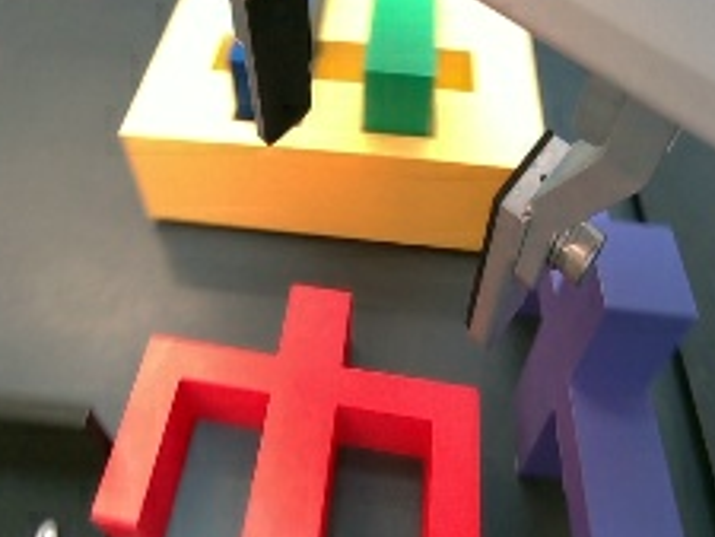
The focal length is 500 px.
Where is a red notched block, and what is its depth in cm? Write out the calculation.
Position in the image: (303, 398)
Opposite edges: (132, 399), (478, 470)
Size in the image = sqrt((478 - 132)^2 + (470 - 399)^2) = 353 px
True size ≈ 15.3 cm
Distance = focal length * true size / size in the image = 500 * 15.3 / 353 = 21.7 cm
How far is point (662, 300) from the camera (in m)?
0.159
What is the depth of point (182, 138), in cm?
26.8
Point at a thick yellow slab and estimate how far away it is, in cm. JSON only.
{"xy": [185, 147], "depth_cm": 27.2}
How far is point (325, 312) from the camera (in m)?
0.244
